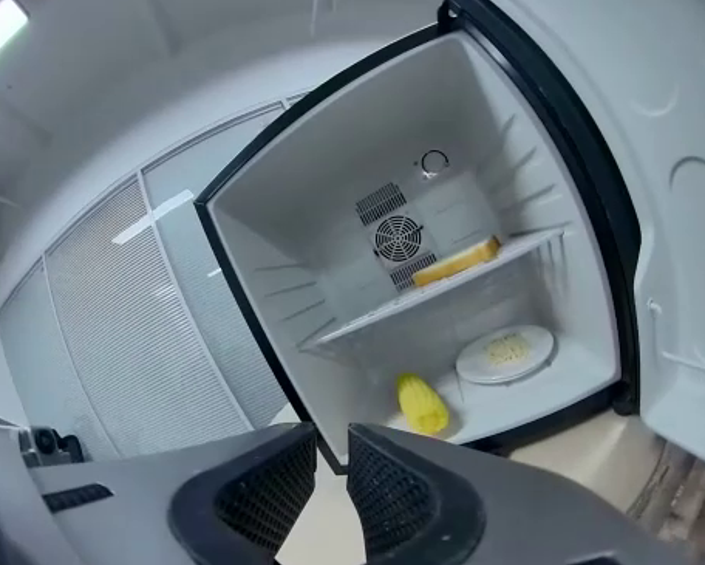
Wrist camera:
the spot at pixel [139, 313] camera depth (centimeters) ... 110.8
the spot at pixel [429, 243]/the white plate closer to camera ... white plate
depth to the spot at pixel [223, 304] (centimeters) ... 121.9
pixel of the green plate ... Not in the image.
